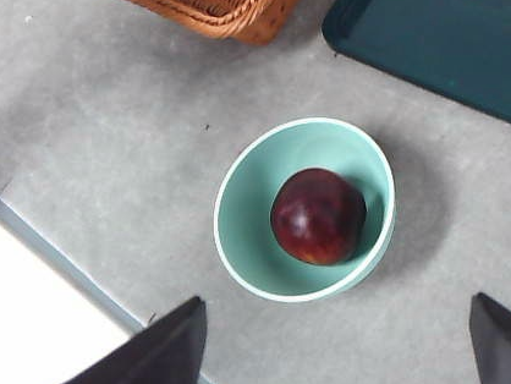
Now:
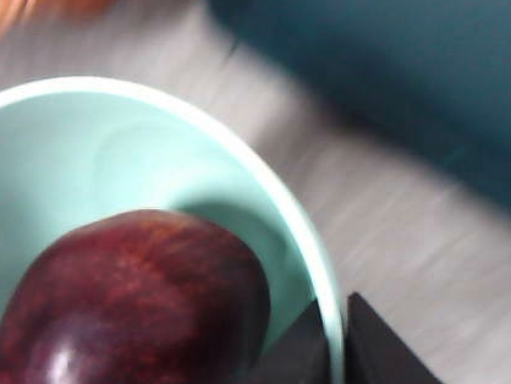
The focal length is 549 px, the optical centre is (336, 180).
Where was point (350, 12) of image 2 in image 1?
[397, 28]
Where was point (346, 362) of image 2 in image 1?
on the gripper
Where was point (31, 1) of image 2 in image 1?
[248, 22]
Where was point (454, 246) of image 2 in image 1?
[451, 130]
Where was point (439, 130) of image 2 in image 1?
[442, 76]
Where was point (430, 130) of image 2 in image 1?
[438, 77]
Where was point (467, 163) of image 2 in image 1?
[457, 89]
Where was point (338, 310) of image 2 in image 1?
moved
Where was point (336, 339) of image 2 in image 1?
moved
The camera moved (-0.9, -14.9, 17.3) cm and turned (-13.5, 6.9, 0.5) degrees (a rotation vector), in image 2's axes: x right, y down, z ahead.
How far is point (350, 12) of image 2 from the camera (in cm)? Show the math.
In image 1: (397, 28)
Lens distortion: small
Without the rotation = (397, 28) rotated by (13.5, -6.9, -0.5) degrees = (331, -123)
Parallax in y = -123 − 12 = -135 px
Pixels from centre = -123 − 180 = -303 px
Depth = (focal length × move down − pixels from centre × move ahead) ÷ parallax = (549 × (-14.9) − (-303) × 17.3) ÷ (-135) = (-8180.1 − (-5241.9)) ÷ (-135) = -2938.2 ÷ (-135) = 21.8 cm
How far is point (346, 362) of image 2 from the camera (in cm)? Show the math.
In image 1: it moves with the camera, so can't triangulate
Depth by eye ≈ 10.2 cm
